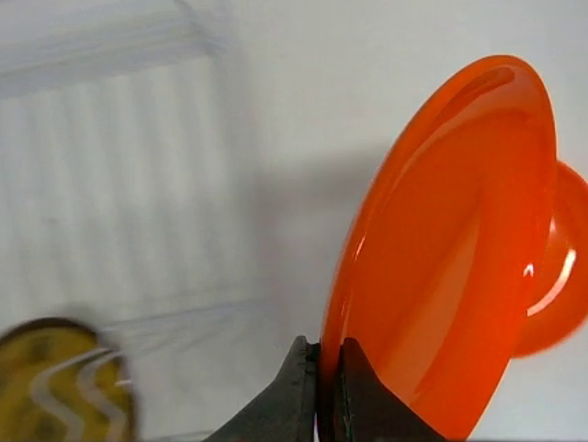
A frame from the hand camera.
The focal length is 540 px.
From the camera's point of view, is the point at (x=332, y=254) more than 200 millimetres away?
yep

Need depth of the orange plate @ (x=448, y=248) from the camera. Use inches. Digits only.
7.1

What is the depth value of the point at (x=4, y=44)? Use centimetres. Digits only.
43.6

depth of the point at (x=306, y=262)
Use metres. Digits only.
0.407

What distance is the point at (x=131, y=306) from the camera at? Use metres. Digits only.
0.425

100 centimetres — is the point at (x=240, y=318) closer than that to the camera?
yep

